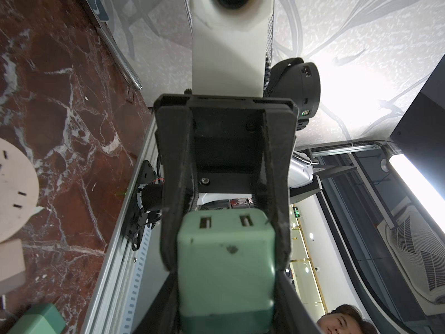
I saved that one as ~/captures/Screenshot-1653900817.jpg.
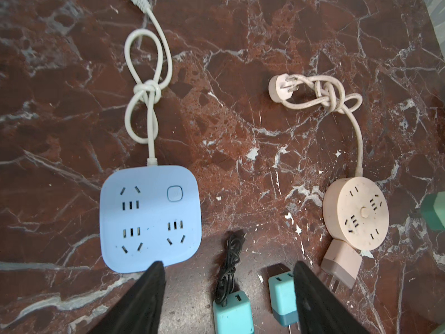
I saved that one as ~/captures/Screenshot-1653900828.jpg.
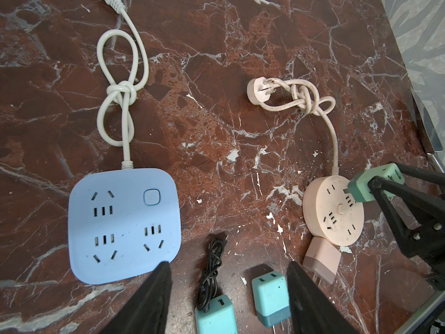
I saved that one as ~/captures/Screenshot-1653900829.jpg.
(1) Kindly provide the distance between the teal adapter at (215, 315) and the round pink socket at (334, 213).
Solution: around 20.8 centimeters
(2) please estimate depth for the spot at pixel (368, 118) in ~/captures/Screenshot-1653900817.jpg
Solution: around 71.6 centimeters
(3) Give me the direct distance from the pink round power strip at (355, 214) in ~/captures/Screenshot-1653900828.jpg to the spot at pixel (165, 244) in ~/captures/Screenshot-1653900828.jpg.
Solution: around 26.4 centimeters
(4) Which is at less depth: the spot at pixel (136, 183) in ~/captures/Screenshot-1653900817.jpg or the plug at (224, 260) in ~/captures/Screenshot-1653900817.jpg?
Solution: the plug at (224, 260) in ~/captures/Screenshot-1653900817.jpg
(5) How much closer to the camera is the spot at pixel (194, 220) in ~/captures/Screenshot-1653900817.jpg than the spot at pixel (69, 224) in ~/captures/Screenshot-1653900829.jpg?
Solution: 9.5 centimeters
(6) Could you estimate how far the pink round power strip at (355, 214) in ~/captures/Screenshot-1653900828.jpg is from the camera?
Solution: around 26.5 centimeters
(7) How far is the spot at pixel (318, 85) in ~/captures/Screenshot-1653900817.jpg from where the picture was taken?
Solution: around 18.8 centimeters
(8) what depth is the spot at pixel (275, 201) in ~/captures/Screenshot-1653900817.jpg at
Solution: around 8.2 centimeters
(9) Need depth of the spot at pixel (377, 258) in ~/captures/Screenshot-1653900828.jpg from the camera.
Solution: around 29.8 centimeters
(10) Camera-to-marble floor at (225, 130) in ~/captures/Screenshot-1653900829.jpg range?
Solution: around 27.6 centimeters
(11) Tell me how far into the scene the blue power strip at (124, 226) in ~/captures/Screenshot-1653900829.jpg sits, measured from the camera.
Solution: around 18.8 centimeters
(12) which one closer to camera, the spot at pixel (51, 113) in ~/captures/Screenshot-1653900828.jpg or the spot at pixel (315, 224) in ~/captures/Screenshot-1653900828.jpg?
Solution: the spot at pixel (51, 113) in ~/captures/Screenshot-1653900828.jpg
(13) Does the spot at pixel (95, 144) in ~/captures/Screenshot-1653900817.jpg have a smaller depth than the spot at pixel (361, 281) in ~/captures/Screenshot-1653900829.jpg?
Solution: no
